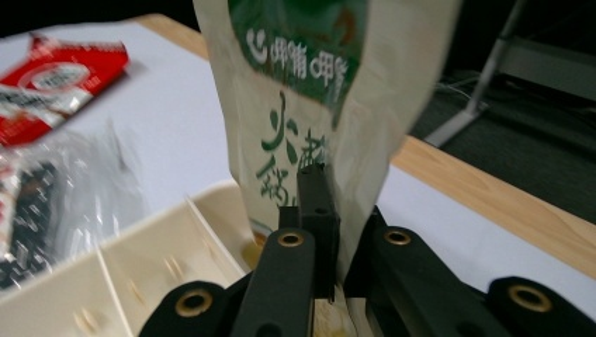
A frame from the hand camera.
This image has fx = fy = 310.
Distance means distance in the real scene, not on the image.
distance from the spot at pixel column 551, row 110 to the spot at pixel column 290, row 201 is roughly 2013mm
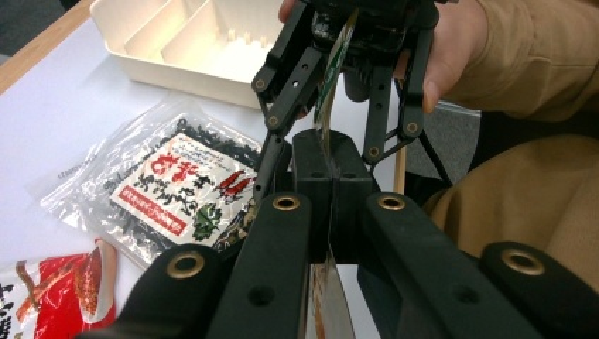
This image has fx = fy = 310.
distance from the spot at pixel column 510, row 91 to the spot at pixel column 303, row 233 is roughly 287mm
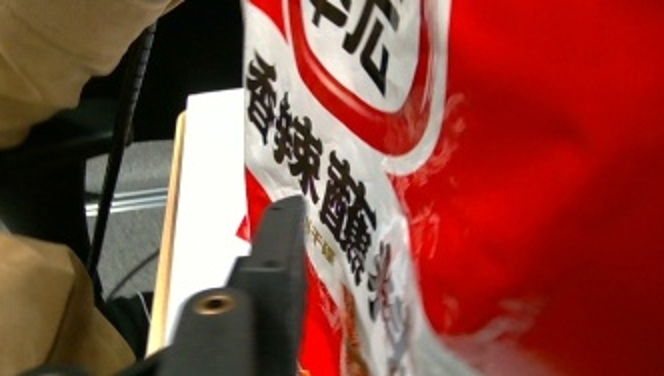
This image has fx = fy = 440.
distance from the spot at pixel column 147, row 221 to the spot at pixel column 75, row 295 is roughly 1087mm
